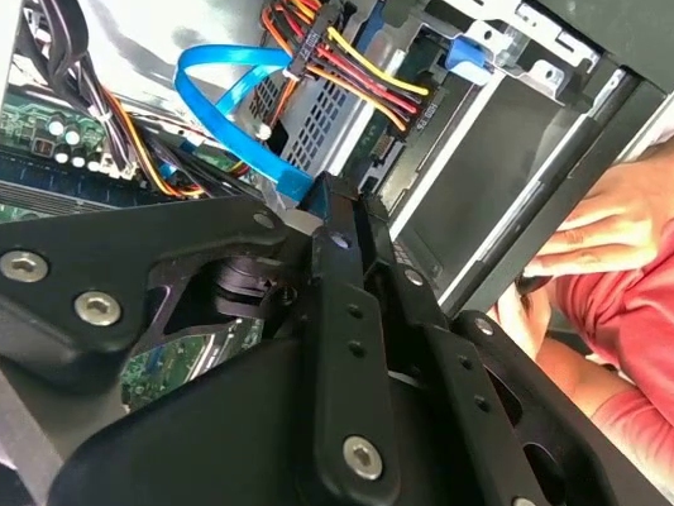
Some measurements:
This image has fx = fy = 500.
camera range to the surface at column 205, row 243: 0.09 metres.
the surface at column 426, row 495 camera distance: 0.07 metres.
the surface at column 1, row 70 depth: 0.13 metres.
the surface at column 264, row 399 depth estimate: 0.07 metres.
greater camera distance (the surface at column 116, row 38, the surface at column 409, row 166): The surface at column 116, row 38.
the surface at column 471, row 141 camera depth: 0.28 metres.
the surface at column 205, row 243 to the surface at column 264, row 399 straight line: 0.03 metres.
